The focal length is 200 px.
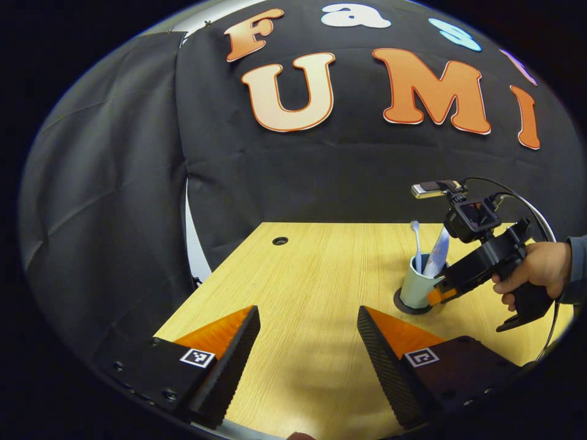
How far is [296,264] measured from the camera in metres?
0.503

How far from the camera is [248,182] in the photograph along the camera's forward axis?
2.343 ft

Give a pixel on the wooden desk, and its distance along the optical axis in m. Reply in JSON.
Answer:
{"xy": [315, 274], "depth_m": 0.454}

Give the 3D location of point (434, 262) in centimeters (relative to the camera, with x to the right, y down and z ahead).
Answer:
(22.8, 7.9, 25.1)

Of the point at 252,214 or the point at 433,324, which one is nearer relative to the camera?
the point at 433,324

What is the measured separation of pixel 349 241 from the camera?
22.59 inches

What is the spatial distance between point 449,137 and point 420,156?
134 millimetres

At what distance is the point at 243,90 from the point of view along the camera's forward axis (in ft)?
1.721

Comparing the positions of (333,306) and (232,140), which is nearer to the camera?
(333,306)

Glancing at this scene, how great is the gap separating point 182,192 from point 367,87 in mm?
798

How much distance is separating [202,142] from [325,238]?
2.073 ft

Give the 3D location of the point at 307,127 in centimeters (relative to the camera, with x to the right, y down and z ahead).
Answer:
(4.0, -32.5, 54.3)

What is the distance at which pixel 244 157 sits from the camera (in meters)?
0.666

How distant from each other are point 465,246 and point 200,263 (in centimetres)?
107.5

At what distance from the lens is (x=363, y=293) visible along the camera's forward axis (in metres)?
0.365

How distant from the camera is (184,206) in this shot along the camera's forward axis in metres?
0.745

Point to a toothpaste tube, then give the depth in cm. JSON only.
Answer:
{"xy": [439, 252], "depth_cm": 24.5}

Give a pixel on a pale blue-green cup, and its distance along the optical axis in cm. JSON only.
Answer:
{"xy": [416, 289], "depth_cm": 27.0}

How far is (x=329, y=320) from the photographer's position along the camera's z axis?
0.316 metres

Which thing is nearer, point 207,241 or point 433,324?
point 433,324
